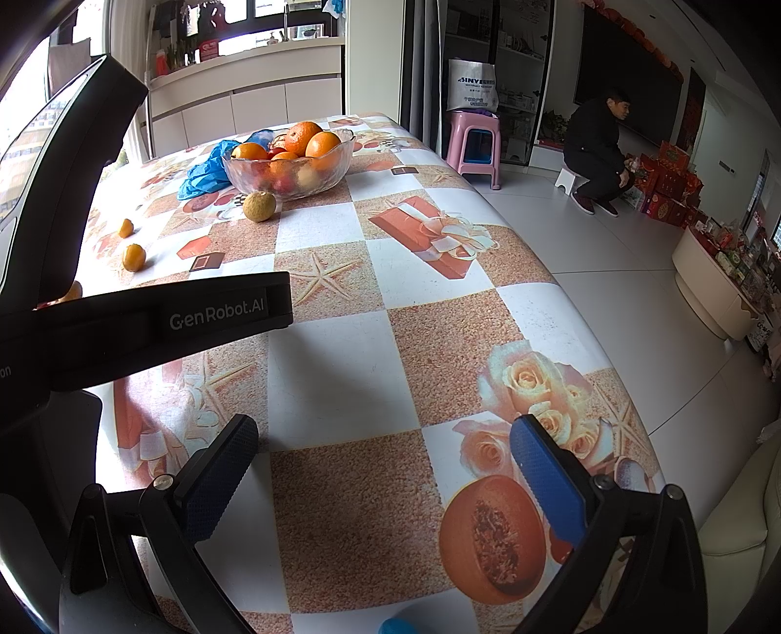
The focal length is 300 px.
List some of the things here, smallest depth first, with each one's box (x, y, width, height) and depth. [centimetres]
- brown round fruit: [439, 475, 108, 130], 8.6 cm
- small yellow fruit: [123, 244, 23, 28], 17.6 cm
- red gift box: [369, 196, 128, 83], 19.8 cm
- small yellow fruit: [243, 192, 33, 30], 21.1 cm
- glass fruit bowl: [222, 128, 132, 73], 21.5 cm
- orange fruit: [306, 131, 35, 27], 22.2 cm
- orange fruit: [231, 142, 36, 18], 22.6 cm
- orange fruit: [285, 121, 38, 36], 23.5 cm
- blue plastic bag: [177, 140, 63, 60], 26.6 cm
- pink plastic stool: [447, 111, 54, 79], 128.4 cm
- white step stool: [555, 164, 24, 31], 166.6 cm

